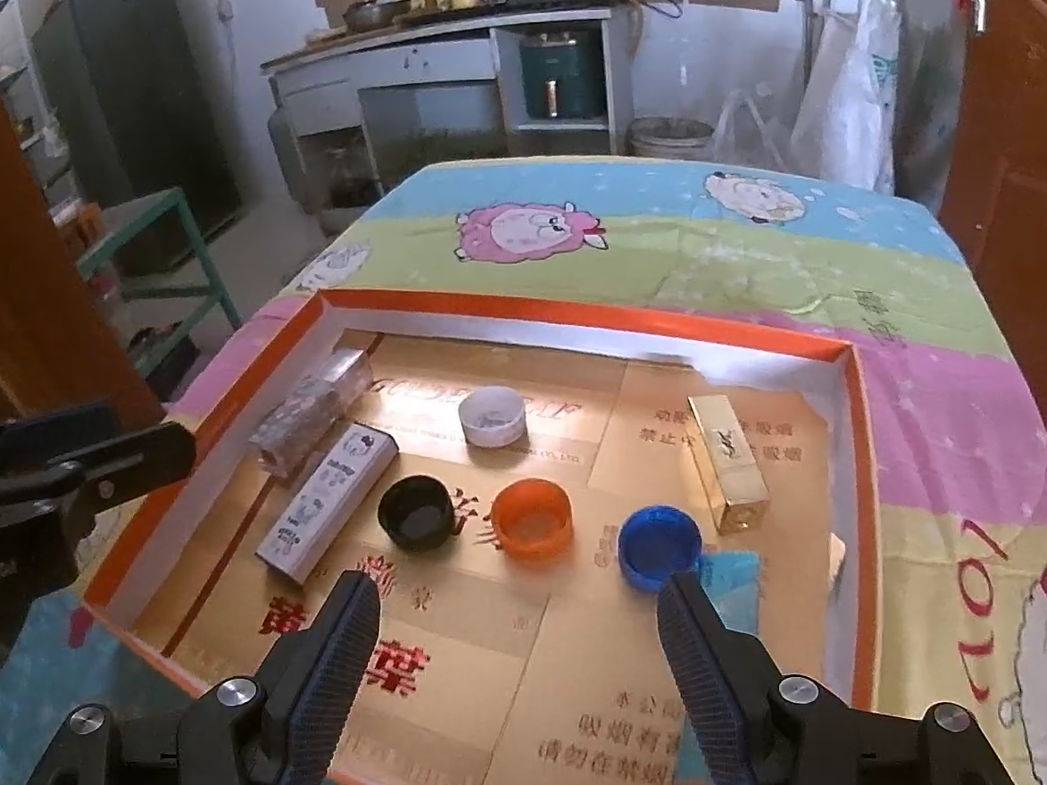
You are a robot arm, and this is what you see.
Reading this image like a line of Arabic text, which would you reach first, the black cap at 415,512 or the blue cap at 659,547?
the blue cap
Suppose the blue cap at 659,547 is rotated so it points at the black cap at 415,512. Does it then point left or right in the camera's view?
left
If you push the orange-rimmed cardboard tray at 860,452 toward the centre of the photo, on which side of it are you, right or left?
right
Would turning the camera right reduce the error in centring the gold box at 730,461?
yes
